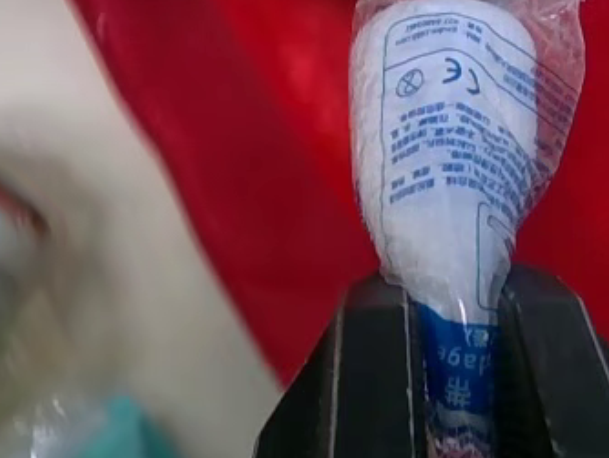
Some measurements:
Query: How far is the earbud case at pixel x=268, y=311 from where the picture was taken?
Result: This photo doesn't show any earbud case.
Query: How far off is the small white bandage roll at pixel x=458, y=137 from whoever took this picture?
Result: The depth is 0.088 metres.
